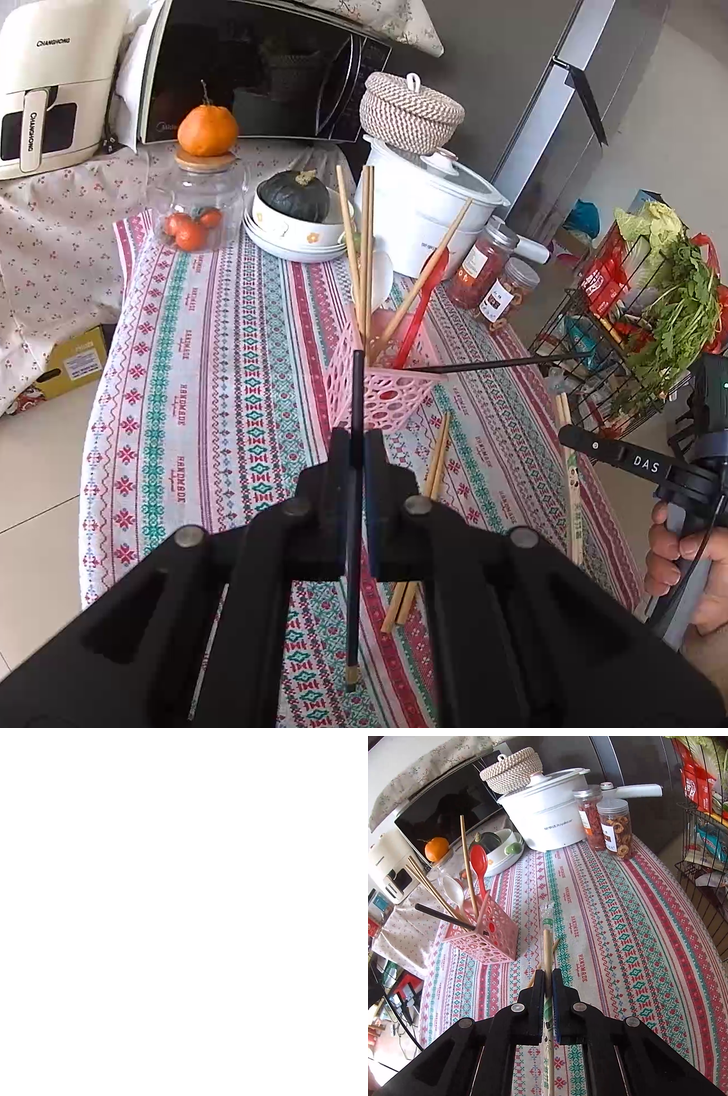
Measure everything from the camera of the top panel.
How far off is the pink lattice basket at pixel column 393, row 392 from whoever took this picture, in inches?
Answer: 11.0 in
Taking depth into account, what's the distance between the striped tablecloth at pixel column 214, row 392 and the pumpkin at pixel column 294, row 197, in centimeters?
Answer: 27.0 cm
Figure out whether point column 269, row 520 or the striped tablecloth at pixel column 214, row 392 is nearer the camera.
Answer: Point column 269, row 520
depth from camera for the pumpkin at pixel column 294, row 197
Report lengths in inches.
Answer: 15.9 in
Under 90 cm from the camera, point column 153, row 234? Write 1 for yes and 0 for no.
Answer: 1
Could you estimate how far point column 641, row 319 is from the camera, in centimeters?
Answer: 44.2 cm
